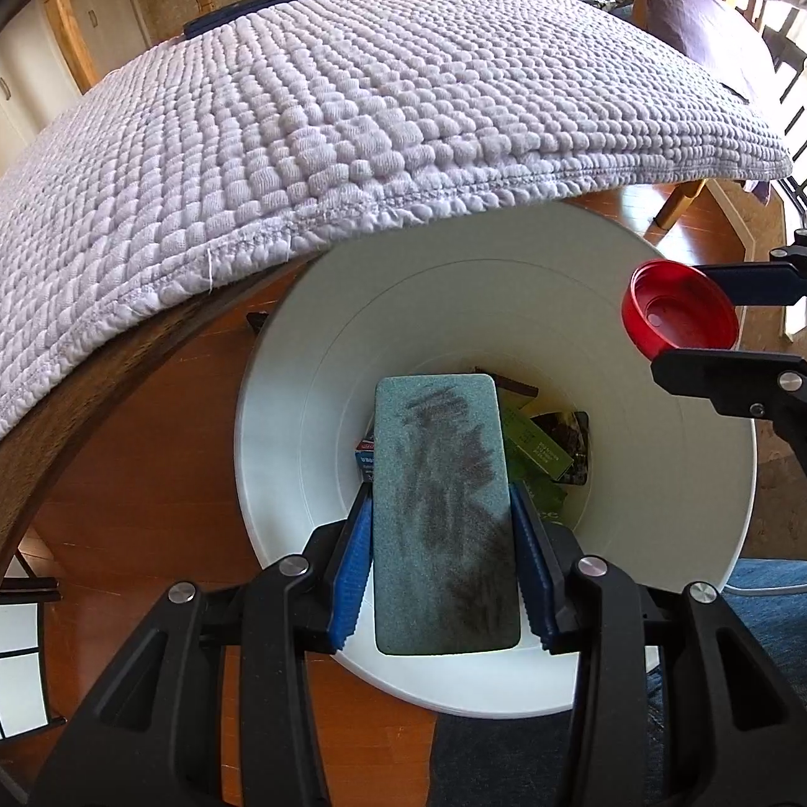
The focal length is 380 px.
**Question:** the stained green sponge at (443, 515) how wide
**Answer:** 3.8 centimeters

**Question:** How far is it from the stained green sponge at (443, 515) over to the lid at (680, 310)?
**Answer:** 11.2 centimeters

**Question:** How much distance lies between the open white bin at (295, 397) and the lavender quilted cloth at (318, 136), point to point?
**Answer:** 12.2 centimeters

